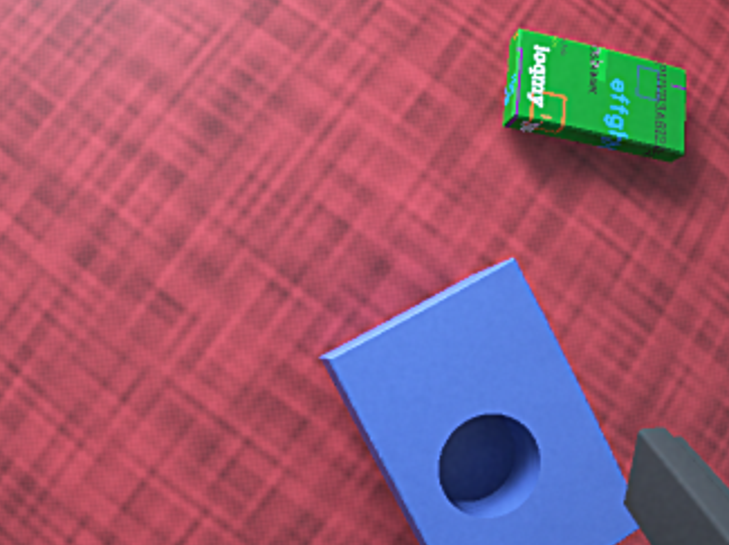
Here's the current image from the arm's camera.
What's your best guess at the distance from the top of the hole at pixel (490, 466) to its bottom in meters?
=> about 0.020 m
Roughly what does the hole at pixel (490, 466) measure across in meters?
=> about 0.025 m
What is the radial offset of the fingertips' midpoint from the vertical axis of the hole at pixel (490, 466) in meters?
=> about 0.044 m
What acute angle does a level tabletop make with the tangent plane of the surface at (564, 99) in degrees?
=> about 0 degrees
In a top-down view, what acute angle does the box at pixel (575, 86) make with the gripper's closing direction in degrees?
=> about 10 degrees
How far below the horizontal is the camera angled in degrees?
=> about 82 degrees
